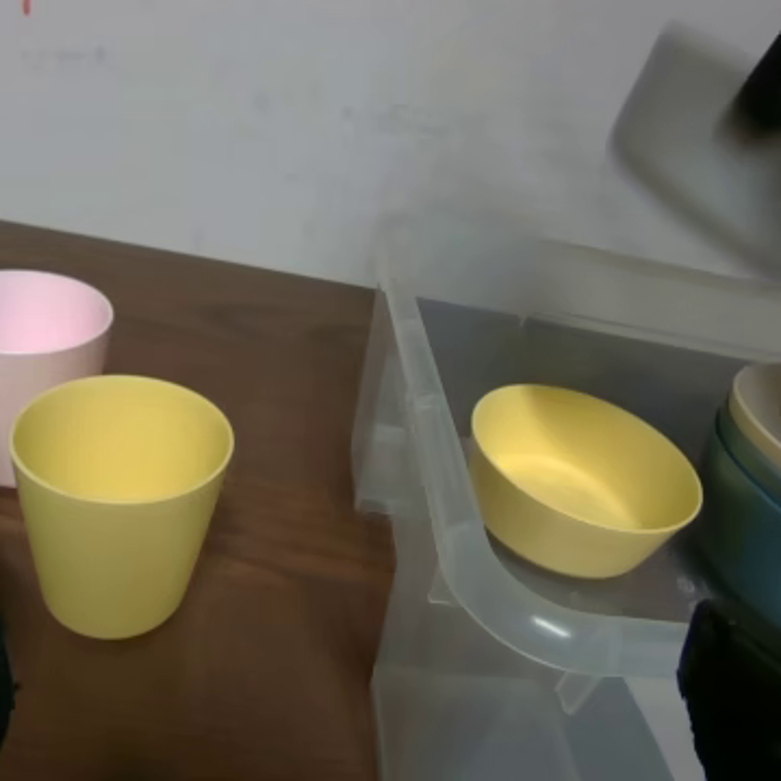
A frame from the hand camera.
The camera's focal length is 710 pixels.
Question: how far away is the yellow bowl near [584, 480] from the camera in this shot
I need it in centimeters. Number only.
Answer: 40.9

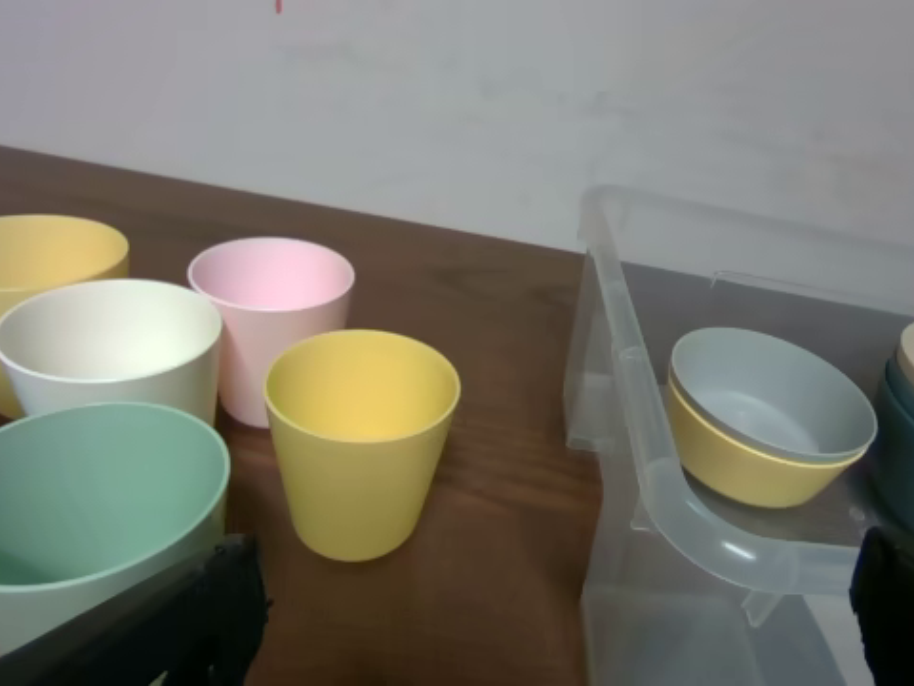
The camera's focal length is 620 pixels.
Question: how far away is the yellow cup near [362, 389] from the camera in this shot
I need it in centimeters. Number only.
Answer: 29.2

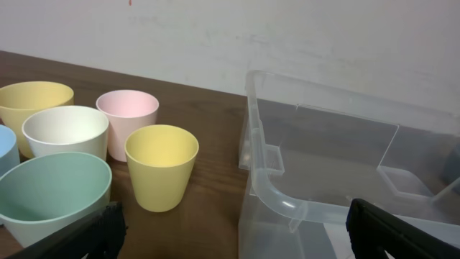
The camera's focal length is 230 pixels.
Question: how far away is the yellow cup near [162, 147] from the camera in this shot
I need it in centimeters. Number only.
Answer: 29.3

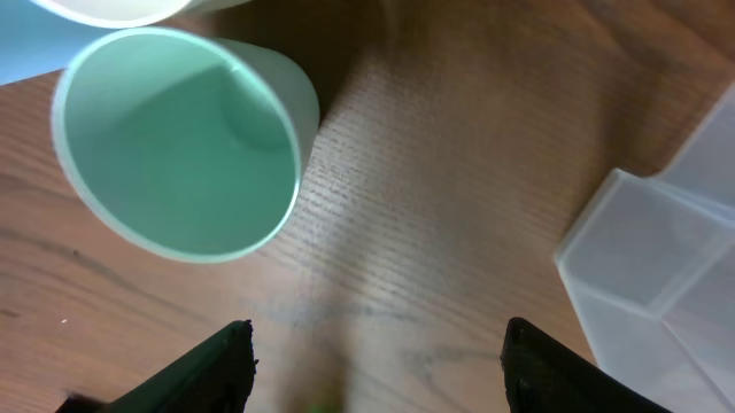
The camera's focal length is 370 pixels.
Question: how far away is the cup near [185, 110] from the camera in this shot
I need it in centimeters. Number only.
Answer: 16.7

